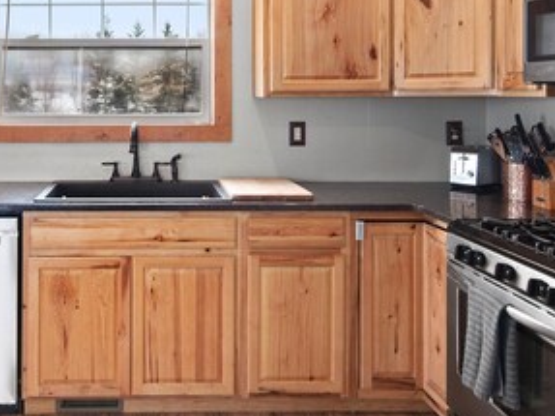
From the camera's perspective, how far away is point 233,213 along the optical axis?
332 cm

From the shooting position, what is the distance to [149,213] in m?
3.27

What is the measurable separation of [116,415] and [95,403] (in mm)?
102

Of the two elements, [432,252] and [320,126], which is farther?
[320,126]

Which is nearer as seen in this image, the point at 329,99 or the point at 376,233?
the point at 376,233

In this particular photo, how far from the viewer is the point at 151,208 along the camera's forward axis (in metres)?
3.27

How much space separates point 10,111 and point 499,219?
229 centimetres

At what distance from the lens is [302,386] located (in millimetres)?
3397

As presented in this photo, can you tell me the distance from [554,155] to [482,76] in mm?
445

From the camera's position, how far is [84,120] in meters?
3.93

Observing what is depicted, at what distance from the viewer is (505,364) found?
7.94ft

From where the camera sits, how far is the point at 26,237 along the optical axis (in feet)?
10.5

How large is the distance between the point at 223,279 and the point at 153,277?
0.90 ft

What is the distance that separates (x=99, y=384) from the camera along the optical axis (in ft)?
10.8

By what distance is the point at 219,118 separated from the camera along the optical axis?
3.97 meters

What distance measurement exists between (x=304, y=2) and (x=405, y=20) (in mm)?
422

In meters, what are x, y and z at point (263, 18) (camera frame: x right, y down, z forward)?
(-0.06, -0.81, 3.63)

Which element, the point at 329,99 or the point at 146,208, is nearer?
the point at 146,208

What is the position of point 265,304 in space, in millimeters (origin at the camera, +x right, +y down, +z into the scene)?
(-51, 381, 3366)

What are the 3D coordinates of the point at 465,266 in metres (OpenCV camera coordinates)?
(0.57, 0.18, 2.74)

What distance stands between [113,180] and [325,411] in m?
1.37
